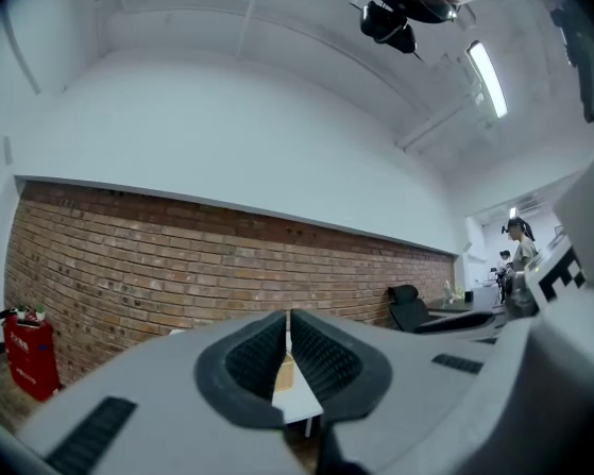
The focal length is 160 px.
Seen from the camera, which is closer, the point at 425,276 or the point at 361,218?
the point at 361,218

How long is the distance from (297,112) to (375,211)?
1.02 metres

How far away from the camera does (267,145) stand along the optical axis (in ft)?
2.95

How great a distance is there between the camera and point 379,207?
4.073ft

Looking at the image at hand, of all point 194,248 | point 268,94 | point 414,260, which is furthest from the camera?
point 414,260

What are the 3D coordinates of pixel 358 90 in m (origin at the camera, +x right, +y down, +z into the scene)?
(0.750, -1.706, 1.417)

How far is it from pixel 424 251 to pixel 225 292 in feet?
7.18

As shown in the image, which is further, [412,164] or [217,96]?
[412,164]

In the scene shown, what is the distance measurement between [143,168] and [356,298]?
1.54 metres

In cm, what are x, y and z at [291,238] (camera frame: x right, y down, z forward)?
(-3.3, 0.7, 99.6)

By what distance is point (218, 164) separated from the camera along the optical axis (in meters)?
0.74

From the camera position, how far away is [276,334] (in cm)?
9.5

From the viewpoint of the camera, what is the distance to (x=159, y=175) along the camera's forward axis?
23.73 inches

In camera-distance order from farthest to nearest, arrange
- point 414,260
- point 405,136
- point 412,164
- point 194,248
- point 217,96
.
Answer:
point 412,164 > point 405,136 > point 414,260 > point 217,96 > point 194,248

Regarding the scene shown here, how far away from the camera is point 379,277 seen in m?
1.26

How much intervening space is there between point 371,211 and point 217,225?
1081 millimetres

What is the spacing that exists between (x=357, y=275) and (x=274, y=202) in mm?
813

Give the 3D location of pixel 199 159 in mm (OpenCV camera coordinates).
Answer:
(-509, -408, 703)

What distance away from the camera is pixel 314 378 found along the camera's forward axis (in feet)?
0.27

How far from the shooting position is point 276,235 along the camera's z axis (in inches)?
37.75

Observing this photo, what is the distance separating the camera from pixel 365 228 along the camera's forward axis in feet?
3.61

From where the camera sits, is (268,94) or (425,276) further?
(425,276)

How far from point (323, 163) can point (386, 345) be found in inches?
46.06
